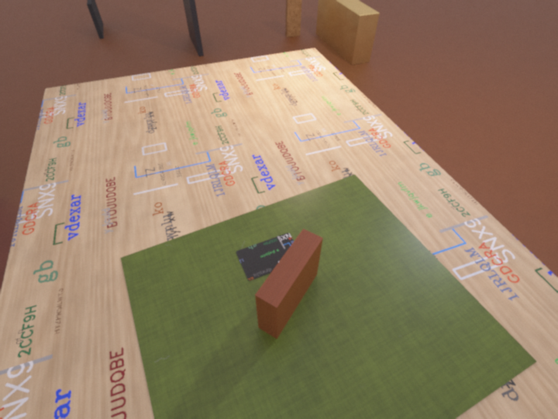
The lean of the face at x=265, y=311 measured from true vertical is 0°.
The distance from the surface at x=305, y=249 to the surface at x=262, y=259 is 10.6 centimetres.
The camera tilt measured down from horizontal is 47°.
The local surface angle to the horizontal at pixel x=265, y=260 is 0°.
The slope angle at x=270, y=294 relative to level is 0°.
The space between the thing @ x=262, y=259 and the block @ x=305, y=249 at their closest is 0.6 centimetres.
